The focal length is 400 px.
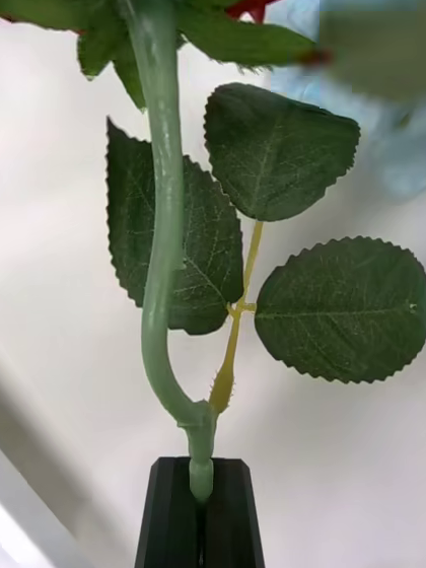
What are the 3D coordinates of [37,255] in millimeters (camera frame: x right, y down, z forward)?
(-96, -16, 215)

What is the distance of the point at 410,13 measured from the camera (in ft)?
0.72

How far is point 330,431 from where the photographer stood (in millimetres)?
238

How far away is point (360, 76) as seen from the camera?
0.22 metres

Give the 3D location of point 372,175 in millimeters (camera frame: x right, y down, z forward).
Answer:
(91, -62, 226)

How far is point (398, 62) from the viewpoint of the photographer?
221mm

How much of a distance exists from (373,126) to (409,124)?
21 mm

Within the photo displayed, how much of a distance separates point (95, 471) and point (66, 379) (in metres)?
0.06

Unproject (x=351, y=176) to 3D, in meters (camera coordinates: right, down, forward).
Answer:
(0.078, -0.061, 0.225)

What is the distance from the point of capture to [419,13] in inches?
8.61

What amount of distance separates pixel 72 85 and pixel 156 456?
0.21m

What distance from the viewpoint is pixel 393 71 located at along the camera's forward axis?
0.22 metres

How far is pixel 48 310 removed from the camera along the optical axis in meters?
0.22

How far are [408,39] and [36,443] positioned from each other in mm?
311

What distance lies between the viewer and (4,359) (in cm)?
21.9

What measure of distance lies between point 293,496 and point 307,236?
0.15m

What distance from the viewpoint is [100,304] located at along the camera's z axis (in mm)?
220

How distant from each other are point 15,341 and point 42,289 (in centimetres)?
3.3
